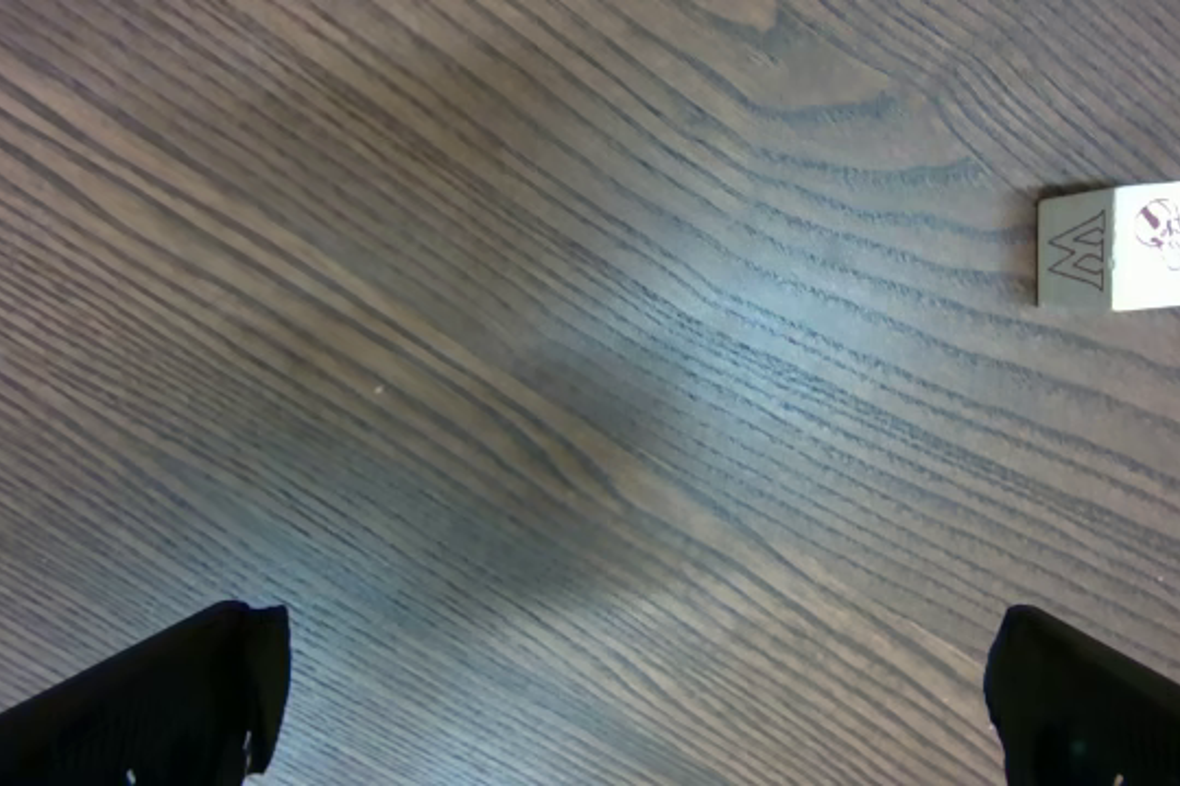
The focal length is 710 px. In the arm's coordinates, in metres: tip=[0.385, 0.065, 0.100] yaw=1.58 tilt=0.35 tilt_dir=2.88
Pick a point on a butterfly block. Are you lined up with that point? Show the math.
Butterfly block: at (1135, 236)
Going straight down, the gripper lands at: (571, 466)
Offset right in the picture ≈ 0.139 m
Offset up in the picture ≈ 0.064 m
Picture right, in the arm's axes = (cos(yaw), sin(yaw)) = (cos(1.58), sin(1.58)) = (-0.009, 1.000)
Picture up, in the arm's axes = (-sin(yaw), cos(yaw)) = (-1.000, -0.009)
Move = offset right · picture right + offset up · picture up = 0.139 · (-0.009, 1.000) + 0.064 · (-1.000, -0.009) = (-0.065, 0.138) m
Goal = tip + move = (0.385, 0.065) + (-0.065, 0.138) = (0.320, 0.203) m
Distance to move = √((-0.065)² + 0.138²) = 0.153 m
Lined up (within 0.02 m)? 0.153 ≥ 0.02, so no
